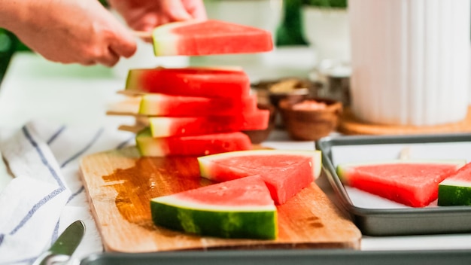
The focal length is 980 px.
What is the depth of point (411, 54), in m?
1.233
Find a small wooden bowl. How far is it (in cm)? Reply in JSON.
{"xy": [310, 119], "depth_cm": 122.8}
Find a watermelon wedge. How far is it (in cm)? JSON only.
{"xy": [399, 179], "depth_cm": 99.5}
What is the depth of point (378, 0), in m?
1.230
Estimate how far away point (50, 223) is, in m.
0.930
